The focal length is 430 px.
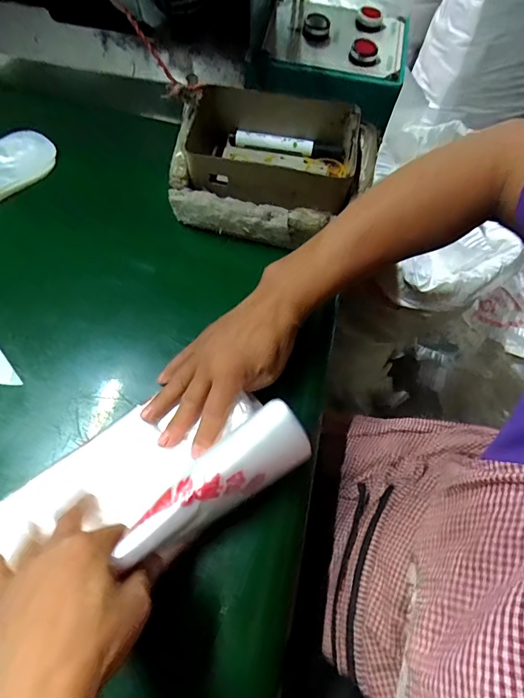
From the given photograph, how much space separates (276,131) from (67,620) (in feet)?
1.575

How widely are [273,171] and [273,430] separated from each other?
0.827 ft

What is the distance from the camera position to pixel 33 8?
480 millimetres

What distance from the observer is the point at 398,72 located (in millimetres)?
451

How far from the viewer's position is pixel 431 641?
23.5 centimetres

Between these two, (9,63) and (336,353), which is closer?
(9,63)

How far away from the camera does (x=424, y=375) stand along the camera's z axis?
1130mm

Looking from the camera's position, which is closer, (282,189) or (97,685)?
(97,685)

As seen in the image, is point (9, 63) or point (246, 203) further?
point (9, 63)

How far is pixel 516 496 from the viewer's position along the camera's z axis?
0.232 m

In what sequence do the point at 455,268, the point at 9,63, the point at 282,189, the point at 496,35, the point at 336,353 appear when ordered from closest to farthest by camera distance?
the point at 282,189
the point at 9,63
the point at 455,268
the point at 336,353
the point at 496,35

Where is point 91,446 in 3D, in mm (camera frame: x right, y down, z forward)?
(-147, 84, 370)

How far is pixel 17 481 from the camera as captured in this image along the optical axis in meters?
0.364

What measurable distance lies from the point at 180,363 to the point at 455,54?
1.251m

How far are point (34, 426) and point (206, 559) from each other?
192 mm

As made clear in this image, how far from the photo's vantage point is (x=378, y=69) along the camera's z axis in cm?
44.1

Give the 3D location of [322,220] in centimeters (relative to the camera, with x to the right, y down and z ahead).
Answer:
(5.9, -12.5, 42.1)

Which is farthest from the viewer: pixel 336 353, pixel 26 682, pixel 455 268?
pixel 336 353

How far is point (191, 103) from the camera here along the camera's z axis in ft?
1.483

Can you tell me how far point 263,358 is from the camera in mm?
347

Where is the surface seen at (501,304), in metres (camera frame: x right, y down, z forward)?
(0.675, -0.126, 1.213)

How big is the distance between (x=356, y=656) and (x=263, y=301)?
0.290m

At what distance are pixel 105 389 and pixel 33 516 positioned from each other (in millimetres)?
117
